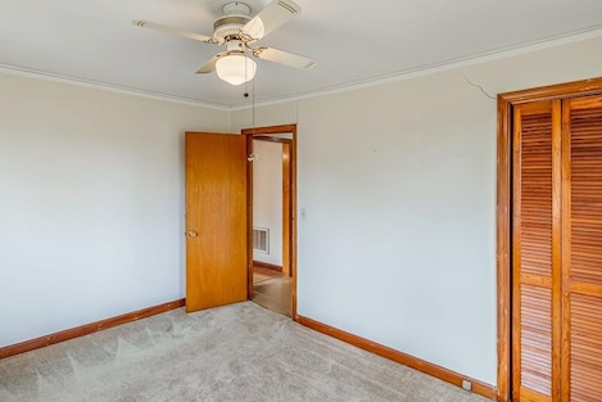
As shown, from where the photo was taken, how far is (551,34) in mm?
2211

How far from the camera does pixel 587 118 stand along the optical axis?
2260mm

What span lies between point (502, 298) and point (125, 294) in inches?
130

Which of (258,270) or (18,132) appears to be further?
(258,270)

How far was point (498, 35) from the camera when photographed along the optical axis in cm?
221

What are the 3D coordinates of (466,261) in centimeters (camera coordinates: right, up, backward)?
(117, -42, -271)

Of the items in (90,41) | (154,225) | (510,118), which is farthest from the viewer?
(154,225)

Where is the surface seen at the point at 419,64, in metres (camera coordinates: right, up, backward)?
(0.88, 1.05, -2.73)

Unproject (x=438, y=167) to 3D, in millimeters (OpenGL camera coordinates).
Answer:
(1024, 265, -2794)

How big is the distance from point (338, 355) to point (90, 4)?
3050 mm

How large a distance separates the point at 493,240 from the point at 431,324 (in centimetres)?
80

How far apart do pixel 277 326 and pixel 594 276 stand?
2.50 meters

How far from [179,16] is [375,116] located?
74.0 inches

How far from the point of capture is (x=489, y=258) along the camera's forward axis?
2.61 meters

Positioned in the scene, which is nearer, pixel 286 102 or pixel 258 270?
pixel 286 102

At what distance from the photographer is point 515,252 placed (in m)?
2.54

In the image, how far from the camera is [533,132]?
2423 mm

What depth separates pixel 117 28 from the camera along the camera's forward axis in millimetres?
1911

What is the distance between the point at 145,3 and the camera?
5.29ft

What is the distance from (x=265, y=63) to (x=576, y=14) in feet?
6.07

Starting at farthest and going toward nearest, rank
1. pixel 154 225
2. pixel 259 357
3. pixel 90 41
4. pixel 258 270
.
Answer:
pixel 258 270 > pixel 154 225 > pixel 259 357 > pixel 90 41

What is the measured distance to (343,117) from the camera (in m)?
3.32

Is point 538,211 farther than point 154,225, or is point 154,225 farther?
point 154,225
